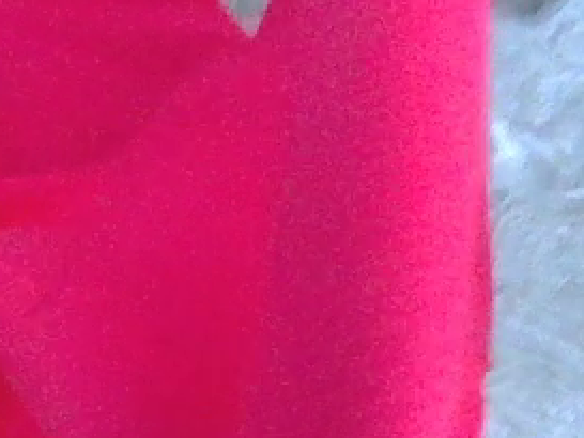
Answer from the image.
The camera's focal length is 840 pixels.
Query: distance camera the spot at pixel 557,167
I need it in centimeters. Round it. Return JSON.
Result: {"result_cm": 37}
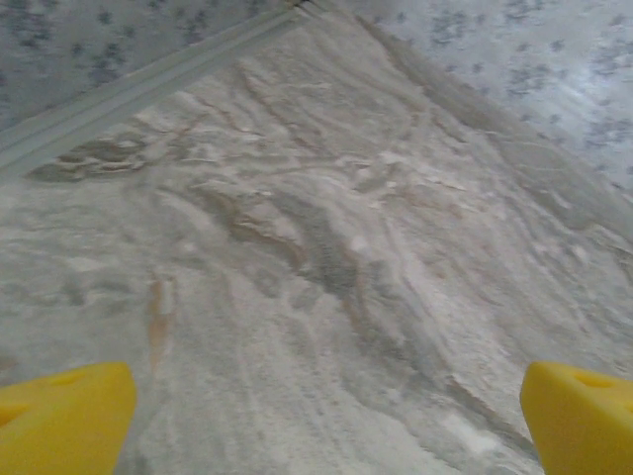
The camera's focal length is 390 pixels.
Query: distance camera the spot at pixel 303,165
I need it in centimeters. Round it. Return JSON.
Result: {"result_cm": 30}
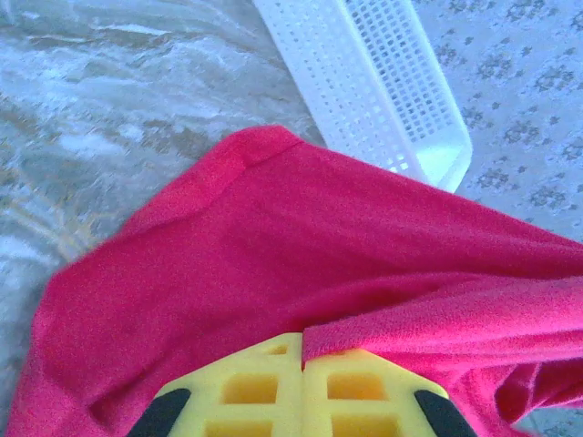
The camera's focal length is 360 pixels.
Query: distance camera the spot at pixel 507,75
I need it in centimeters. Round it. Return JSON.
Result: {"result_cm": 56}
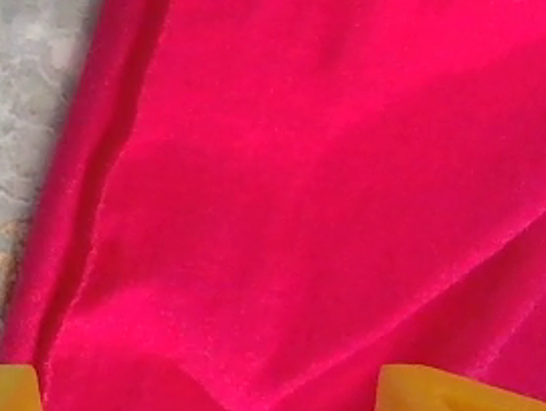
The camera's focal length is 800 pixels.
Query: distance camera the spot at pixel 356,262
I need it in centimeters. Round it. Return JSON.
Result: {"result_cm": 19}
